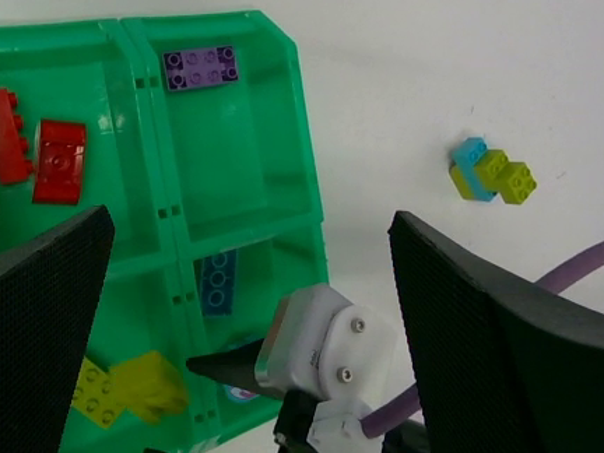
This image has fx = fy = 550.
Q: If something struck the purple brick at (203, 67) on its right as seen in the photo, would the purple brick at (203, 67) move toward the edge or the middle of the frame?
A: The edge
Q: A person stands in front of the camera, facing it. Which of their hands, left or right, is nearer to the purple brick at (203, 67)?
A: Right
